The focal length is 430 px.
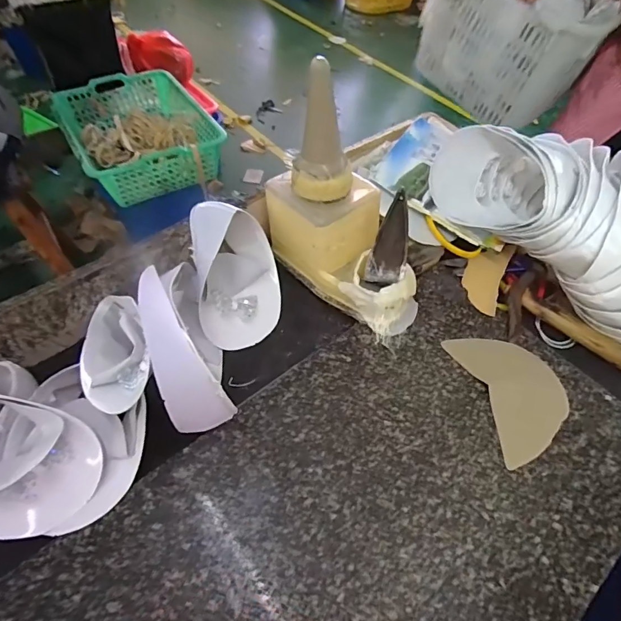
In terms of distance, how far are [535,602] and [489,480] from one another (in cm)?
10.4

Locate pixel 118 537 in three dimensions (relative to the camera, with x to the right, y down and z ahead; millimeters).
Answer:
(-173, 205, 394)

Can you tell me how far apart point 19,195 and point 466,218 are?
1.093 metres

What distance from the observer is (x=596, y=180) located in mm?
457

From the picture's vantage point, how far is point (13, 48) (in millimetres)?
1969

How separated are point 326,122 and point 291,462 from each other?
1.172 ft

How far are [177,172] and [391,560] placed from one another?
100.1cm

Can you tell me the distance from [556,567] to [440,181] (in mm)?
458

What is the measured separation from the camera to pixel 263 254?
55.7 centimetres

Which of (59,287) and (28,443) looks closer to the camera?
(28,443)

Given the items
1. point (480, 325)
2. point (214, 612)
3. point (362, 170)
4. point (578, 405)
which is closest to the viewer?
point (214, 612)

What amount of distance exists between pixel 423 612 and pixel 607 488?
0.225 m

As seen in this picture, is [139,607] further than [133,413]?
No

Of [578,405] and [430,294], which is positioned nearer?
[578,405]

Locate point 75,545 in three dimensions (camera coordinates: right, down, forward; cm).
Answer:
(-20.8, 20.9, 38.9)

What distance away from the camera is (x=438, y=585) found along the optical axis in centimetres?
36.8

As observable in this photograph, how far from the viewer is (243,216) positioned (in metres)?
0.532

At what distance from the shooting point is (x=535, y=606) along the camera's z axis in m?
0.360

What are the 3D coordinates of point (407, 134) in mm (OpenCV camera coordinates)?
(143, -259, 625)

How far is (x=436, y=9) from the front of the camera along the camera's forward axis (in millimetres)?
1073

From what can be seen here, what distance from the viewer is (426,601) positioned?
0.363 metres

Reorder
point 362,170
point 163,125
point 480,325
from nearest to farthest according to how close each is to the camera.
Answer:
point 480,325, point 362,170, point 163,125

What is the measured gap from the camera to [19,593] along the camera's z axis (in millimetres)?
369
